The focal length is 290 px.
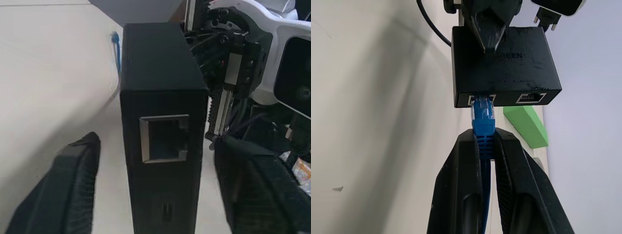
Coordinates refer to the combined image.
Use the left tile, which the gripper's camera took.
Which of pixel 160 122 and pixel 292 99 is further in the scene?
pixel 292 99

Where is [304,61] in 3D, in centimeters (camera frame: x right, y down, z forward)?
(7.5, -2.8, 15.3)

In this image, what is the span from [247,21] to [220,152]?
0.104m

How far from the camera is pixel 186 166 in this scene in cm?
9.4

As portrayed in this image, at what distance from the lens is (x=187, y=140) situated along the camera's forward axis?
0.090 m

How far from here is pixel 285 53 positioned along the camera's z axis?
160 mm

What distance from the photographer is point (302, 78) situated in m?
0.155

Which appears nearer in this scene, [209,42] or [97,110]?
[209,42]

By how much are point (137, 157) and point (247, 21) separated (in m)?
0.123

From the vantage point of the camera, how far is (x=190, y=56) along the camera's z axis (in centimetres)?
9.9

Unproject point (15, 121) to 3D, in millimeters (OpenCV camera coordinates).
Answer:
(-116, 3, 231)

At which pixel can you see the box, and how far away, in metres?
(158, 132), 0.088 metres

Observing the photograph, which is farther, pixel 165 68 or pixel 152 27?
pixel 152 27

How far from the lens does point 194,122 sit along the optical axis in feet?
0.284

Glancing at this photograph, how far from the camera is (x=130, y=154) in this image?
0.294 ft

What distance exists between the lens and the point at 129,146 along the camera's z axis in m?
0.088

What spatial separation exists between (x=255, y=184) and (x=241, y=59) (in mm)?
102

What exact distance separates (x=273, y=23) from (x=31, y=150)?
0.188 meters
